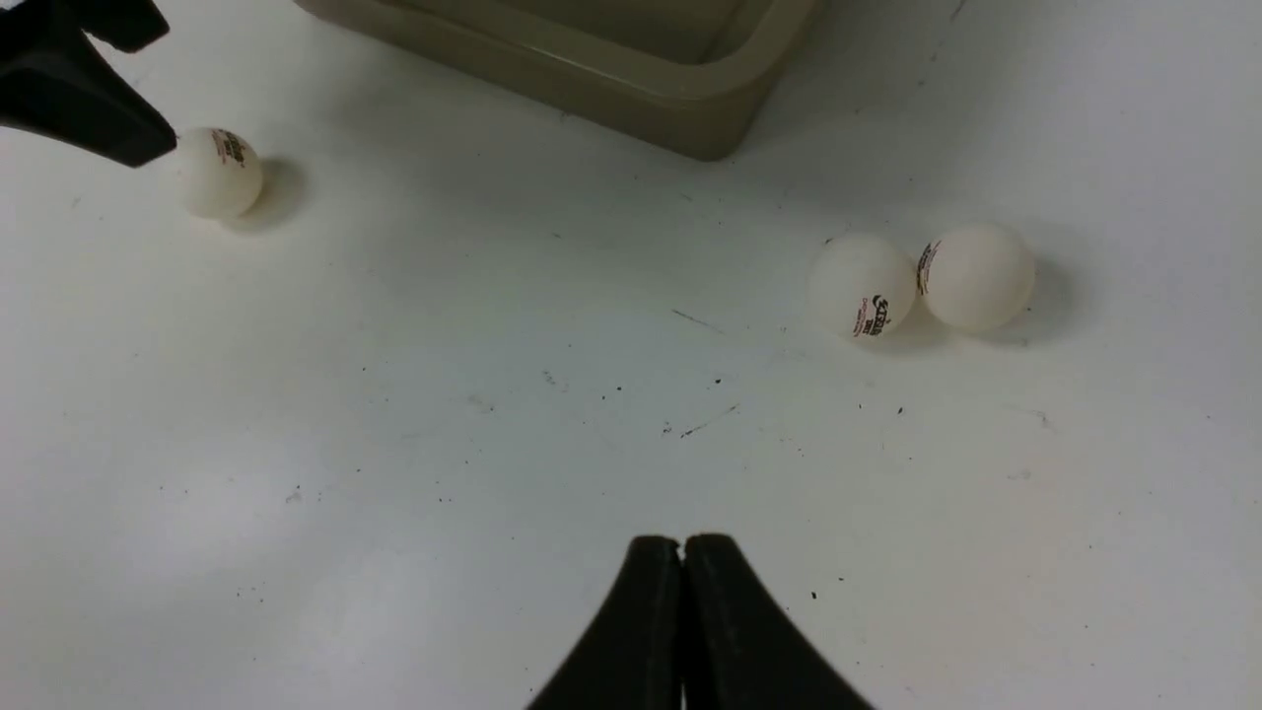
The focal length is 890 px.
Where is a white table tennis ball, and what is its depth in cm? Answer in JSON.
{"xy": [974, 272], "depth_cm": 31.6}
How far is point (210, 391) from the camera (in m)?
0.385
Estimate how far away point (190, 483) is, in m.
0.371
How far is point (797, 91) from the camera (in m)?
0.398
